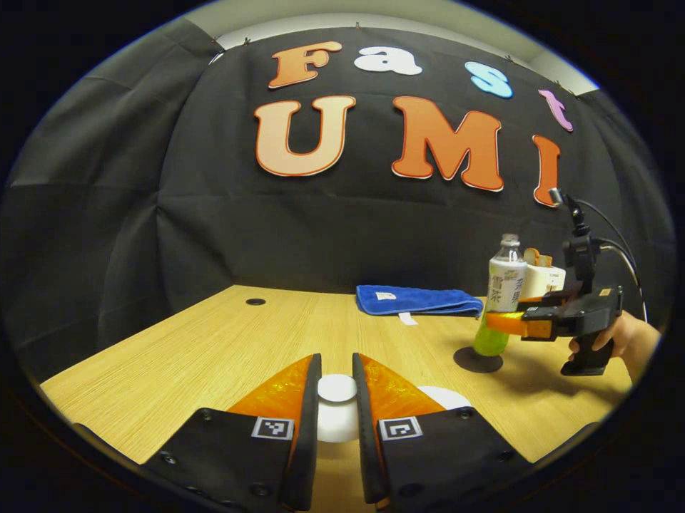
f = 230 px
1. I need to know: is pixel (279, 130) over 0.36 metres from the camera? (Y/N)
Y.
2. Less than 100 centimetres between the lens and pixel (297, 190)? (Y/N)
Y.
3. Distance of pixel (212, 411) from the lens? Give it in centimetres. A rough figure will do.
Approx. 6 centimetres.
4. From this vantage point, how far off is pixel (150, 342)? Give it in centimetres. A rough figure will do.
Approx. 27 centimetres.
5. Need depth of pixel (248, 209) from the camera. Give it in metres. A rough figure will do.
Approx. 0.64 metres.
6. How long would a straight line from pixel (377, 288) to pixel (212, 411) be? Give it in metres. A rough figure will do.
Approx. 0.64 metres.
